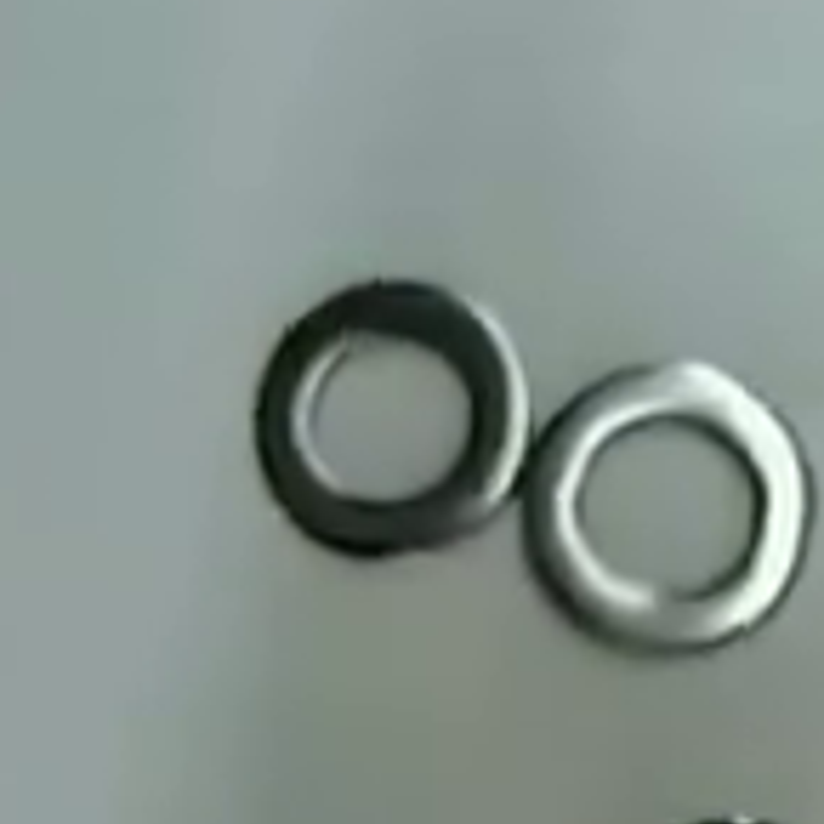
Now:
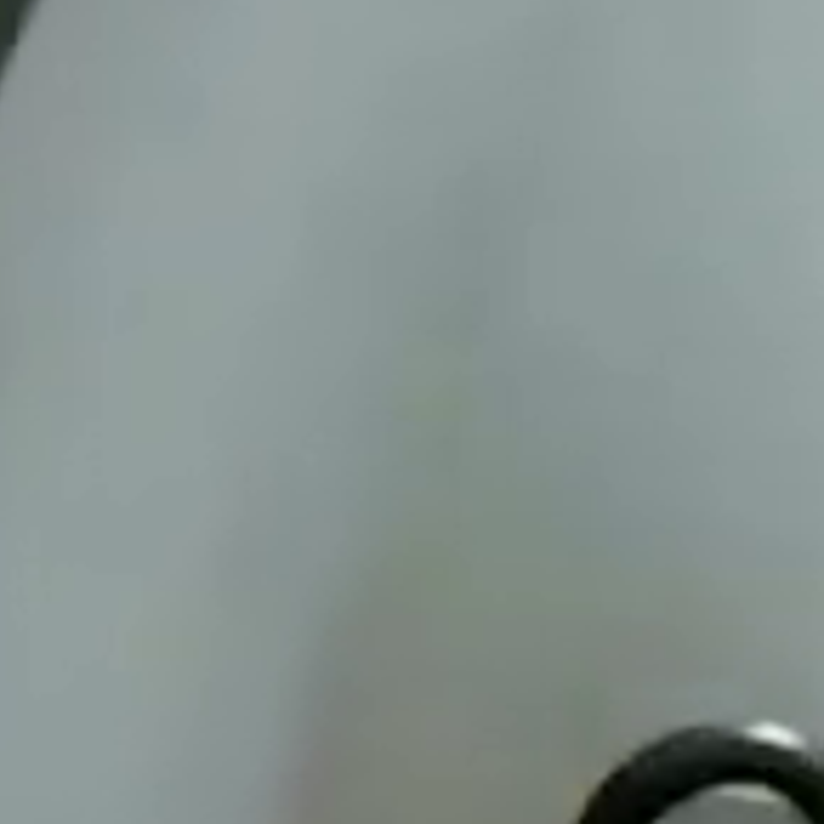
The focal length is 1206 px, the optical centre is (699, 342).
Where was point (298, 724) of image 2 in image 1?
[2, 339]
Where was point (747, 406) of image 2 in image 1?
[359, 32]
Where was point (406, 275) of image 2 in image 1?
out of view
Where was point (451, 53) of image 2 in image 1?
out of view
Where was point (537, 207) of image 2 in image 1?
out of view
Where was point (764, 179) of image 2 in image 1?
out of view
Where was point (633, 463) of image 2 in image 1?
[266, 88]
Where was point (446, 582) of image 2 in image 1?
[118, 203]
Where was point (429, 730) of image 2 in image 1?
[101, 325]
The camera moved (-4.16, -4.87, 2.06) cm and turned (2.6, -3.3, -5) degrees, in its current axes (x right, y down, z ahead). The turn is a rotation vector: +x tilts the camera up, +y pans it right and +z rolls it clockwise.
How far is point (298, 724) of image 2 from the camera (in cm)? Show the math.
Match in image 1: (2, 339)
Lens distortion: too large to triangulate
Depth by eye ≈ 13.7 cm
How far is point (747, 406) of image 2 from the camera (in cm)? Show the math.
Match in image 1: (359, 32)
Lens distortion: too large to triangulate
Depth by eye ≈ 14.9 cm
